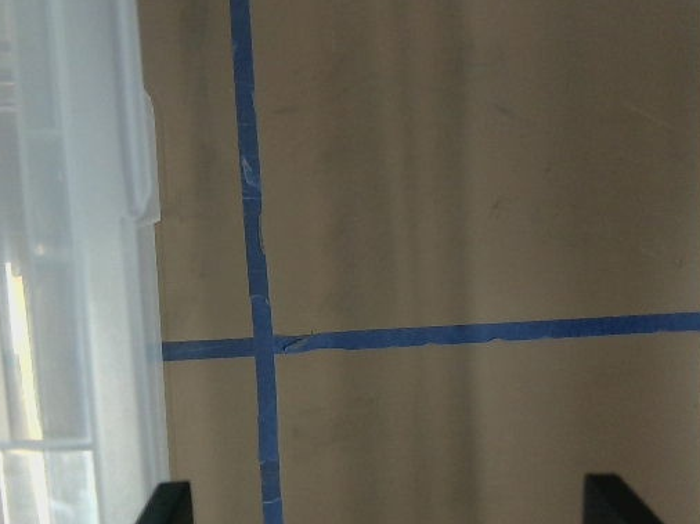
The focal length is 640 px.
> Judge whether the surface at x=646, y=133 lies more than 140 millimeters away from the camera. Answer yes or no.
yes
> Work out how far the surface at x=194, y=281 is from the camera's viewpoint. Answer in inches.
13.0 inches
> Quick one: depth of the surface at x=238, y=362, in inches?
13.2 inches
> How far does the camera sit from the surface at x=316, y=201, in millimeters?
328 millimeters
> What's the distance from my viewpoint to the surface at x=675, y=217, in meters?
0.337 meters
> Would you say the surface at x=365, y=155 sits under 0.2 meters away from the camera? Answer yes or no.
no
